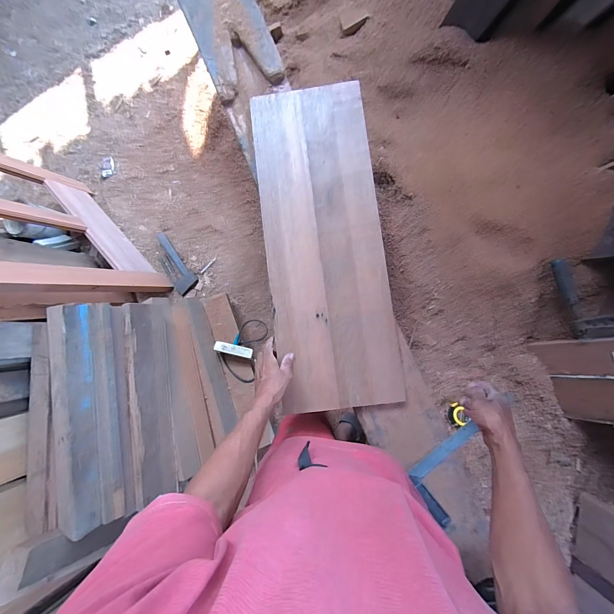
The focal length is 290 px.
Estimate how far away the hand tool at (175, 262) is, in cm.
146.2
